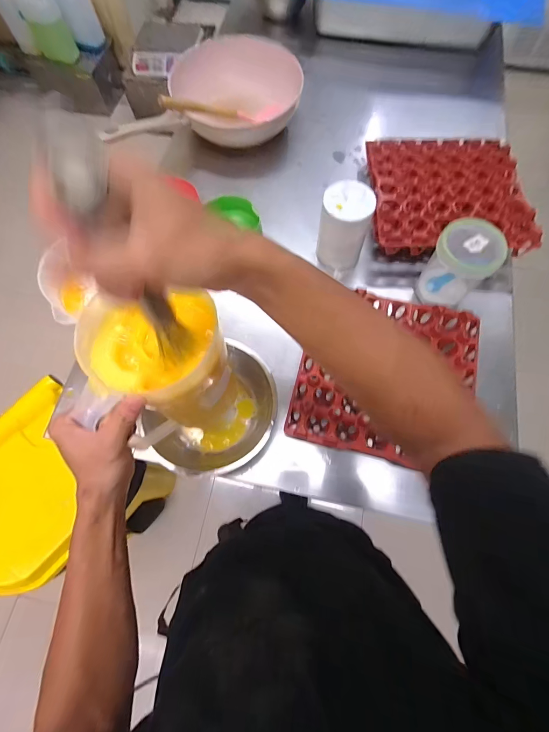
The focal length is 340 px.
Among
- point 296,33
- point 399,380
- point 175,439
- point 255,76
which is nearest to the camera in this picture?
point 399,380

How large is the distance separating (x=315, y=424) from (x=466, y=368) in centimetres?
27.0

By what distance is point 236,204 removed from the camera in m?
0.677

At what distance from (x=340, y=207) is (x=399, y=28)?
0.793 metres

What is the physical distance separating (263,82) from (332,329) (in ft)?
2.985

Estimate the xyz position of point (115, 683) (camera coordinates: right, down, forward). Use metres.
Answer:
(-0.150, 0.299, 0.315)

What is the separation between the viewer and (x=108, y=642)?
316mm

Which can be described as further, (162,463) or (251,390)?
(251,390)

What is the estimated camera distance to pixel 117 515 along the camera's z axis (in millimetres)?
327

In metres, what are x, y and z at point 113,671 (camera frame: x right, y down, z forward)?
(-0.151, 0.288, 0.316)

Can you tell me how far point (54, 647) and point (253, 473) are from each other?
2.947 ft

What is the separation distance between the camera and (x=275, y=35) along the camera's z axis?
1.010 meters

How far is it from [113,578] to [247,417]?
0.298m

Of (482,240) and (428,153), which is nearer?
(482,240)

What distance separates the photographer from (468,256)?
1.740 ft

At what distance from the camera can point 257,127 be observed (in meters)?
0.768

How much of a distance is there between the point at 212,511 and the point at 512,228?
49.52 inches

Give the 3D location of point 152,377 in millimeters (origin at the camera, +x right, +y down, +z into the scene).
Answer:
(-120, 11, 328)

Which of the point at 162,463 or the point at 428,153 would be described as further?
the point at 428,153

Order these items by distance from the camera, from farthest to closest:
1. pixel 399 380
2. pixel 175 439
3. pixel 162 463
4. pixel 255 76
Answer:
pixel 255 76, pixel 175 439, pixel 162 463, pixel 399 380

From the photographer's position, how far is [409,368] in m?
0.236

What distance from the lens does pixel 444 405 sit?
23.4cm

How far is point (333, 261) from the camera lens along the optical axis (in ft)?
2.194
